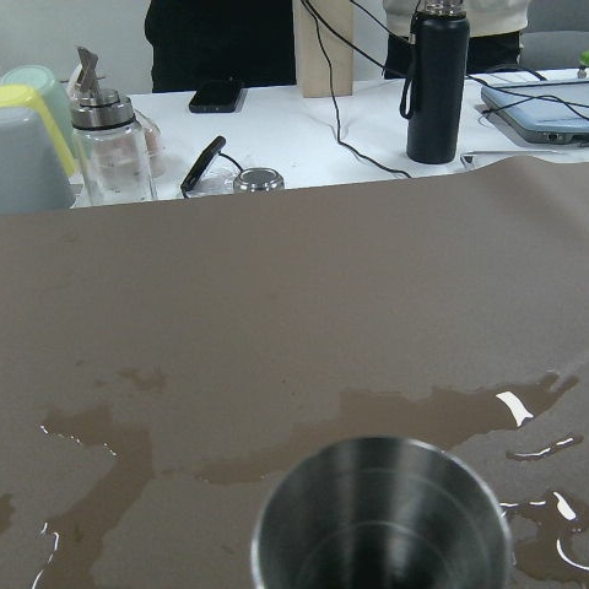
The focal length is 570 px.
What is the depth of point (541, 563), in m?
0.224
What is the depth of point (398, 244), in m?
0.419
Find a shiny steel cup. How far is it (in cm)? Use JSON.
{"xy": [374, 512], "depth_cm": 19.9}
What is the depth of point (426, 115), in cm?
76.4
